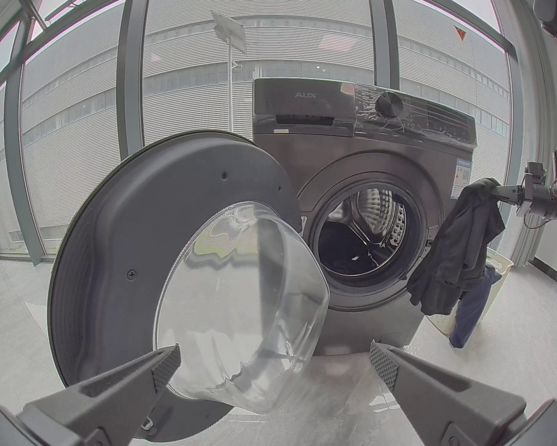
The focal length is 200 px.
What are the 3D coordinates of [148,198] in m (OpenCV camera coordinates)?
(-0.099, -0.020, 0.139)

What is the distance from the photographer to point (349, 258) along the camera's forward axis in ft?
2.459

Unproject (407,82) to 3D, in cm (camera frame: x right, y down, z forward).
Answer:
(78.8, -88.2, 99.7)

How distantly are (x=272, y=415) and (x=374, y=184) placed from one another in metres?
0.686

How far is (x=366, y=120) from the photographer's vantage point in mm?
392

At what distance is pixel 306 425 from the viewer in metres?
0.398

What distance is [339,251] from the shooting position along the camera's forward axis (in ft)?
2.643

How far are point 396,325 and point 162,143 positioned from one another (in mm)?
793

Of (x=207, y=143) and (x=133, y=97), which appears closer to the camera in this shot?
(x=207, y=143)

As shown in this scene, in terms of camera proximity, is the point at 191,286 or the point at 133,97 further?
the point at 133,97

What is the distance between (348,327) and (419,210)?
411 millimetres

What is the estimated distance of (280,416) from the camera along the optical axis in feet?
1.399

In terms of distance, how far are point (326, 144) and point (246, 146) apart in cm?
24.8

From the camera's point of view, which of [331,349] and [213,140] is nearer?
[213,140]

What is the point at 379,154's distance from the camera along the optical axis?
1.405ft

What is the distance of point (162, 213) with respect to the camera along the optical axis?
0.150m

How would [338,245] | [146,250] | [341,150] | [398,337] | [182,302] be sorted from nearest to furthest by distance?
[146,250]
[182,302]
[341,150]
[398,337]
[338,245]

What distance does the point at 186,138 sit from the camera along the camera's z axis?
0.173m

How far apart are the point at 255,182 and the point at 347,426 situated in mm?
675

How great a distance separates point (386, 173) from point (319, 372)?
0.649 meters

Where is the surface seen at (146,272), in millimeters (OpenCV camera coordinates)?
(-107, 38, 141)

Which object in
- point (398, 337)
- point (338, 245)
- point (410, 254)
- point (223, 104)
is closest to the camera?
point (410, 254)

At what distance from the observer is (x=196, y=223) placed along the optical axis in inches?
7.15
